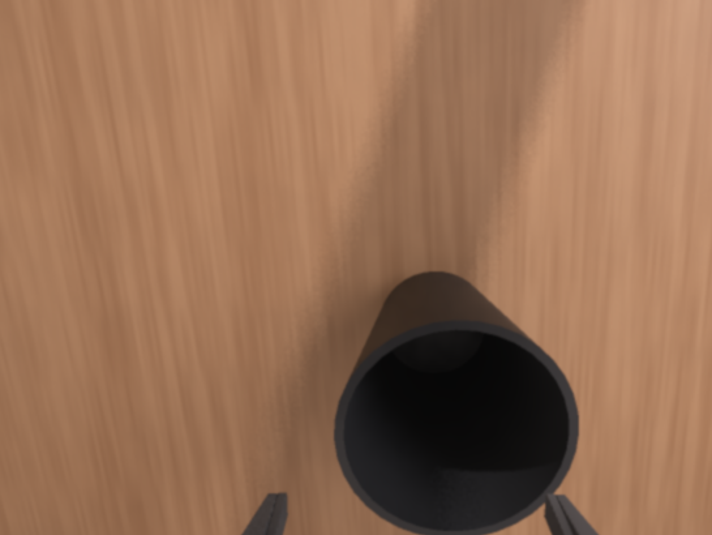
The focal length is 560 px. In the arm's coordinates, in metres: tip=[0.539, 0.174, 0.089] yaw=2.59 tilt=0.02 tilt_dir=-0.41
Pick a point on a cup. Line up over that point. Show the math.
Cup: pixel (453, 414)
Spot straight below the gripper: (407, 343)
Error right in the picture: about 0.020 m
Error up in the picture: about -0.018 m
Picture right, in the arm's axes = (cos(yaw), sin(yaw)) = (cos(2.59), sin(2.59)) = (-0.852, 0.524)
Picture up, in the arm's axes = (-sin(yaw), cos(yaw)) = (-0.524, -0.852)
Move = error right * picture right + error up * picture up = 0.020 * (-0.852, 0.524) + (-0.018) * (-0.524, -0.852) = (-0.008, 0.026) m
Goal = tip + move = (0.539, 0.174) + (-0.008, 0.026) = (0.531, 0.200) m
Length of the move = sqrt((-0.008)^2 + 0.026^2) = 0.027 m
Lined up before moving (within 0.02 m)? 0.027 >= 0.02, so no
